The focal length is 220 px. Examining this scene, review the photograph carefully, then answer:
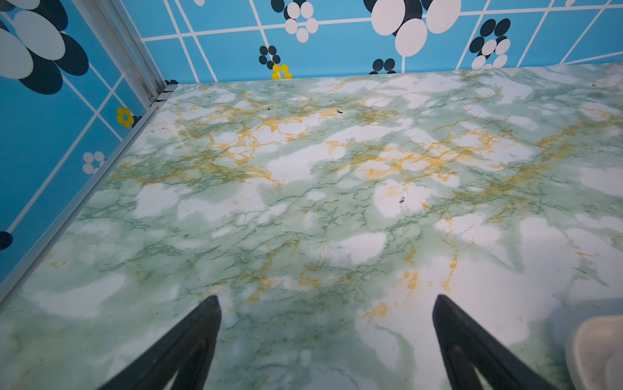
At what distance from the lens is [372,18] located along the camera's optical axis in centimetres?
36.1

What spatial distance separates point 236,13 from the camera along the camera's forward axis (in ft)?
1.132

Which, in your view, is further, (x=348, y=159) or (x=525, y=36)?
(x=525, y=36)

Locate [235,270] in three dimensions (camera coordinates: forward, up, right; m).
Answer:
(0.175, -0.067, -0.072)

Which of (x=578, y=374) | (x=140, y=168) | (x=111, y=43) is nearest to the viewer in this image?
(x=578, y=374)

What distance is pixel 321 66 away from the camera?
1.336 feet

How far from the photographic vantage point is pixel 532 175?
0.748 feet

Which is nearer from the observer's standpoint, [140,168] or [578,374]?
[578,374]

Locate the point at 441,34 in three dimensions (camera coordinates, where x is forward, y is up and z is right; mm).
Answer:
(382, 239, 203)

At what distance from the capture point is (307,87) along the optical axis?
0.354 metres

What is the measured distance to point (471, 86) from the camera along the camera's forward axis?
1.130 ft

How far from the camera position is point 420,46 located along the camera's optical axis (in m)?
0.393

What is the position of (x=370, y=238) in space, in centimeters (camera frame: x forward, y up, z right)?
(19.0, -4.6, 4.0)

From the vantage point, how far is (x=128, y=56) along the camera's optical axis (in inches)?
13.87

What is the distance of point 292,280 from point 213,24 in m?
0.392

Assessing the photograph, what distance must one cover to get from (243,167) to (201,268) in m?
0.107

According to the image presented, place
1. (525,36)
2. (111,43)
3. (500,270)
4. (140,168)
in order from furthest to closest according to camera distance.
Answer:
(525,36)
(111,43)
(140,168)
(500,270)

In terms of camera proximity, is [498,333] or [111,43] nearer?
[498,333]

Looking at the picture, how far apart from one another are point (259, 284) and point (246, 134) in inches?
7.23

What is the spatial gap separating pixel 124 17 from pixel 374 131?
0.412 meters

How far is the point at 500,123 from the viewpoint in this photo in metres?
0.284

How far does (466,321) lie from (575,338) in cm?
12.6

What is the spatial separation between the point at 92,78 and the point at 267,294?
392 millimetres
